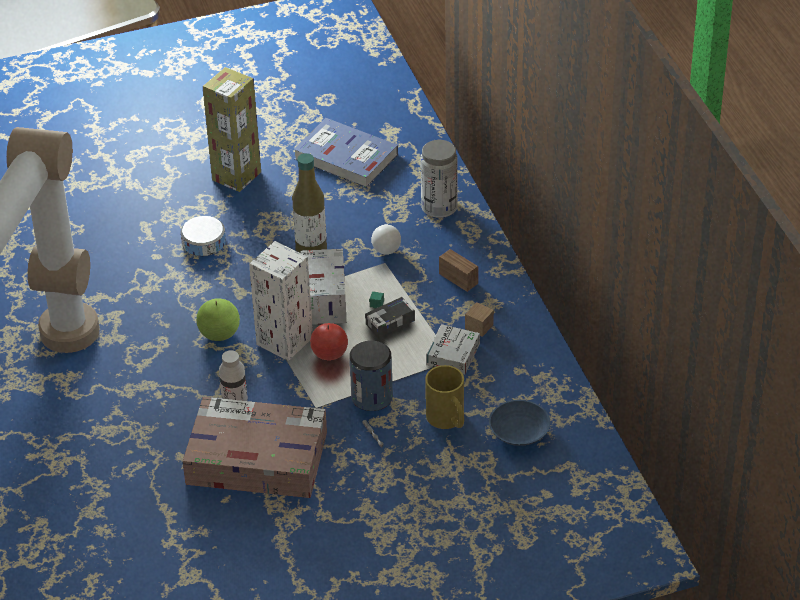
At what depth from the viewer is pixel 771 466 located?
360.9 centimetres

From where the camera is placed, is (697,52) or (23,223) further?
(697,52)

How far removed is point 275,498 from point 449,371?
38.0 cm

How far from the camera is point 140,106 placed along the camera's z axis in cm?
441.9

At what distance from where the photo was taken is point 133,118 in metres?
4.390

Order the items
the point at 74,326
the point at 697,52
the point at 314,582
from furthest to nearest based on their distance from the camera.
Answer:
the point at 697,52 → the point at 74,326 → the point at 314,582

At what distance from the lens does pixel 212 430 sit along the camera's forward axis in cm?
365.8

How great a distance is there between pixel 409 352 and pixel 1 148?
102.6 cm

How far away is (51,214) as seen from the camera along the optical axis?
12.114 feet

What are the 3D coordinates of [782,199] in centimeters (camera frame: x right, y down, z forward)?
(95.8, -25.2, 533.6)

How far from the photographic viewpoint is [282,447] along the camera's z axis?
11.896 feet

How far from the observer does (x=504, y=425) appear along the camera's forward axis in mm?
3731

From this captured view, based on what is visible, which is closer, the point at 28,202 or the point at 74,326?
the point at 28,202

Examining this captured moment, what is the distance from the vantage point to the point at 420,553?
3.528 metres

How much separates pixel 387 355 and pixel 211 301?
37.5cm

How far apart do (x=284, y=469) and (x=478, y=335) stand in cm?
48.6

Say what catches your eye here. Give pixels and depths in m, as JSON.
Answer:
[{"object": "box", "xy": [453, 348], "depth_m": 3.836}, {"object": "bowl", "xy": [519, 422], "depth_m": 3.736}]

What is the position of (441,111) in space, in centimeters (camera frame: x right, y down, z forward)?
(10.9, -49.7, 562.2)
